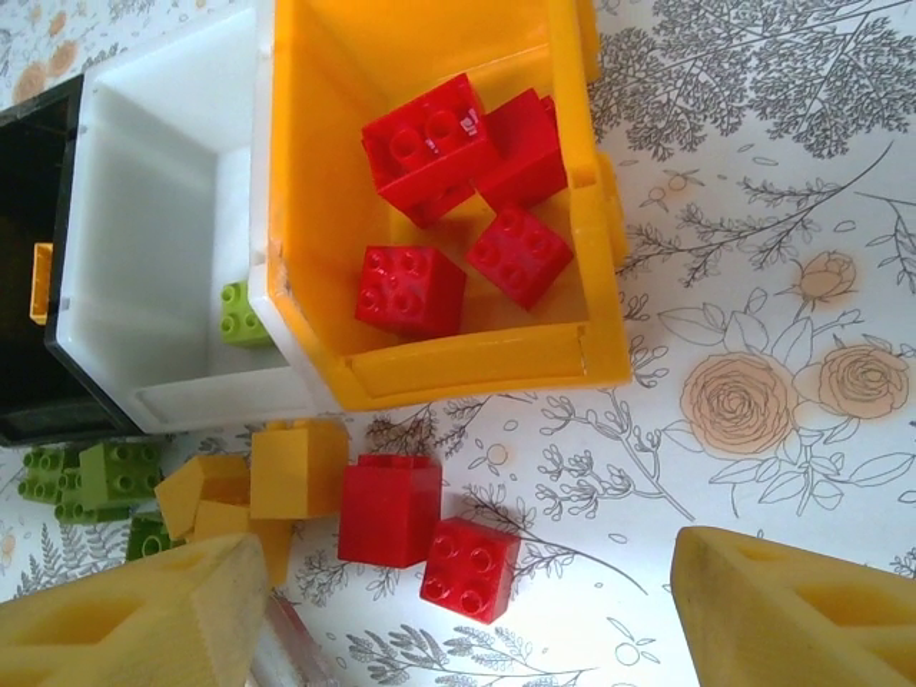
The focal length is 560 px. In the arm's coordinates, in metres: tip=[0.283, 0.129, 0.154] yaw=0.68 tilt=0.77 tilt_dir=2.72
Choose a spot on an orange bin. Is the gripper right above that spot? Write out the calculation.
Orange bin: pixel (473, 375)
Going straight down, the gripper lands at: (611, 508)
Offset right in the picture ≈ -0.042 m
Offset up in the picture ≈ 0.050 m
Picture right, in the arm's axes = (cos(yaw), sin(yaw)) = (cos(0.68), sin(0.68)) = (0.778, 0.629)
Picture up, in the arm's axes = (-sin(yaw), cos(yaw)) = (-0.629, 0.778)
Move = offset right × picture right + offset up × picture up = -0.042 × (0.778, 0.629) + 0.050 × (-0.629, 0.778) = (-0.064, 0.012) m
Target = tip + move = (0.283, 0.129) + (-0.064, 0.012) = (0.219, 0.141) m
Distance to move = √((-0.064)² + 0.012²) = 0.065 m
Lined up (within 0.02 m)? 0.065 ≥ 0.02, so no
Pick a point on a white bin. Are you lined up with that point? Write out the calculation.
White bin: pixel (158, 215)
Going straight down, the gripper lands at: (611, 508)
Offset right in the picture ≈ -0.216 m
Offset up in the picture ≈ 0.151 m
Picture right, in the arm's axes = (cos(yaw), sin(yaw)) = (cos(0.68), sin(0.68)) = (0.778, 0.629)
Picture up, in the arm's axes = (-sin(yaw), cos(yaw)) = (-0.629, 0.778)
Move = offset right × picture right + offset up × picture up = -0.216 × (0.778, 0.629) + 0.151 × (-0.629, 0.778) = (-0.263, -0.018) m
Target = tip + move = (0.283, 0.129) + (-0.263, -0.018) = (0.020, 0.111) m
Distance to move = √((-0.263)² + (-0.018)²) = 0.264 m
Lined up (within 0.02 m)? 0.264 ≥ 0.02, so no
